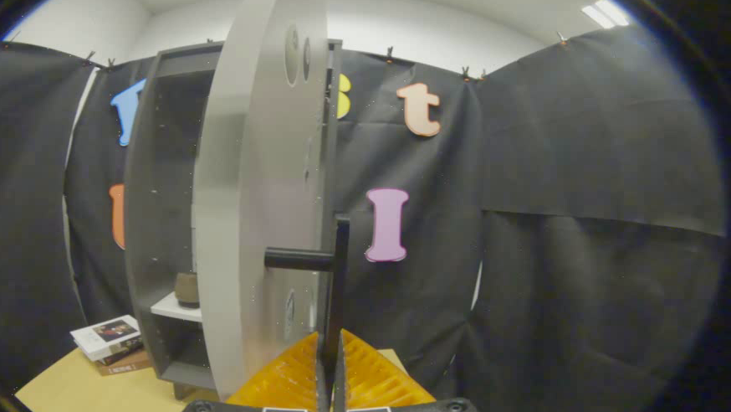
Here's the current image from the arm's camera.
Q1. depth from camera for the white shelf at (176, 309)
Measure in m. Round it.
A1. 0.42m

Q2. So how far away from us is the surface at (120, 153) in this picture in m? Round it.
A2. 0.74m

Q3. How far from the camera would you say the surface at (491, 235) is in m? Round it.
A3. 1.02m

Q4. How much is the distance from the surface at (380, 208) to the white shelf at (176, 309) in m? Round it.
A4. 0.77m

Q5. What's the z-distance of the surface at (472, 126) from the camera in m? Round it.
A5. 1.08m

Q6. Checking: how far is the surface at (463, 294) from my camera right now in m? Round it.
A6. 1.05m

